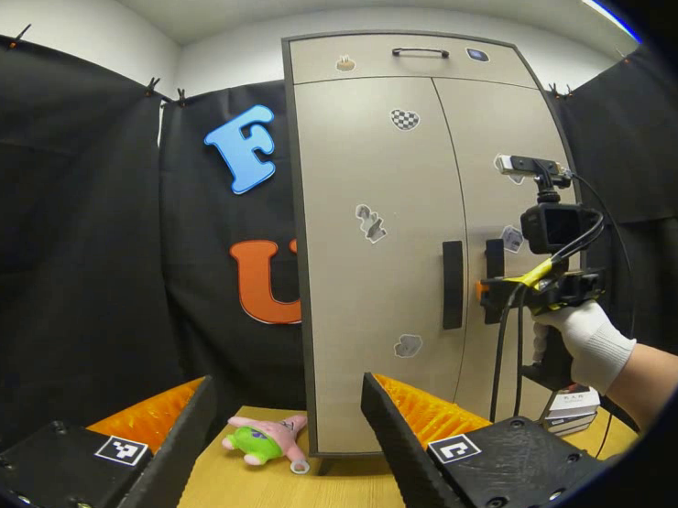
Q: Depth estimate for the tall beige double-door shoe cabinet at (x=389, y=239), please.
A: about 17.2 in
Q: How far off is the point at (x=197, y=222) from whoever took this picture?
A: about 35.1 in
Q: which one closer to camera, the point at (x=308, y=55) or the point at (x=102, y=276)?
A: the point at (x=308, y=55)
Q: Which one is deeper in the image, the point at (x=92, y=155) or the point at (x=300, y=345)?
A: the point at (x=300, y=345)
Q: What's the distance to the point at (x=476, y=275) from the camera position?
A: about 17.1 in
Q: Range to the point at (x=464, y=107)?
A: about 16.7 in
